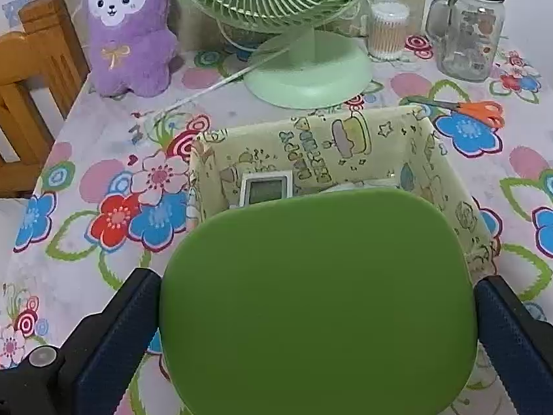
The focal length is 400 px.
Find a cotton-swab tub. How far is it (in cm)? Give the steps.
Position in the image: (386, 29)
Endpoints: (366, 28), (408, 31)
Apparent size = √((408 − 366)² + (31 − 28)²) = 42 px
True size ≈ 5.9 cm
Depth = focal length × true size ÷ apparent size = 400 × 5.9 ÷ 42 = 56.2 cm
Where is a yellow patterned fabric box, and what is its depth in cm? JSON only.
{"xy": [435, 156], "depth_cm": 30.6}
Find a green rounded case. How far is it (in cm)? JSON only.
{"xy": [321, 317], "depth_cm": 10.4}
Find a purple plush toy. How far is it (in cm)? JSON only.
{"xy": [127, 19], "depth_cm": 45.1}
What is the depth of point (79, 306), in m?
0.307
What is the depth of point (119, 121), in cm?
48.3
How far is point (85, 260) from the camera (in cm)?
34.2
